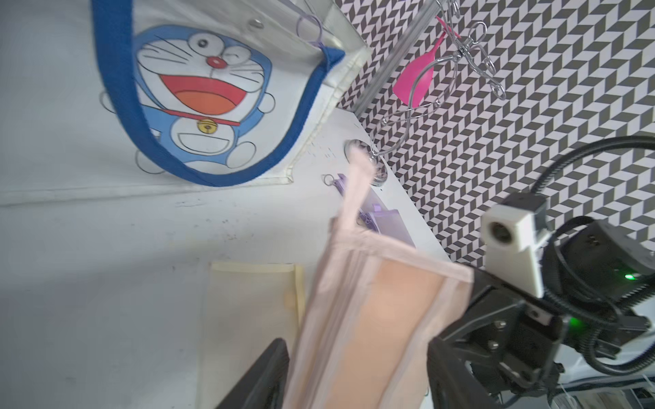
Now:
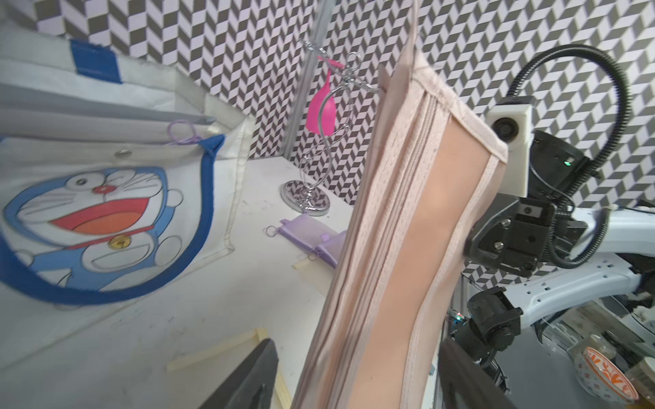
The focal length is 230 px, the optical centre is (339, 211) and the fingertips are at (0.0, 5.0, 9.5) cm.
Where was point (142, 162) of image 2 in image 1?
[264, 45]
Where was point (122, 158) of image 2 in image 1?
[250, 31]
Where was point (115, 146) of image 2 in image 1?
[254, 10]
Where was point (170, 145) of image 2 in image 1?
[298, 37]
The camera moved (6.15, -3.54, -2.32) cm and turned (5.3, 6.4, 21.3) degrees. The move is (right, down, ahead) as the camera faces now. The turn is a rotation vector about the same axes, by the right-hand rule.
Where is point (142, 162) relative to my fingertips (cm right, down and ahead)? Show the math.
Match in image 1: (264, 45)
Lens distortion: small, but non-square pixels can throw off triangulation
Depth ≈ 23.7 cm
Right of the camera ≈ -20.4 cm
Down from the camera ≈ -4.9 cm
Offset = (right, down, depth) − fingertips = (-20.4, -4.9, 23.7) − (0.0, 5.0, 9.5) = (-20.4, -9.9, 14.2) cm
Would closing now pinch that exact spot? no
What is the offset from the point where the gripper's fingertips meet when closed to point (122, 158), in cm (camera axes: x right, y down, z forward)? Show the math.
Match in image 1: (250, 31)
Lens distortion: small, but non-square pixels can throw off triangulation
Depth ≈ 21.5 cm
Right of the camera ≈ -20.4 cm
Down from the camera ≈ -4.7 cm
Offset = (right, down, depth) − fingertips = (-20.4, -4.7, 21.5) − (0.0, 5.0, 9.5) = (-20.4, -9.7, 12.0) cm
Would closing now pinch that exact spot? no
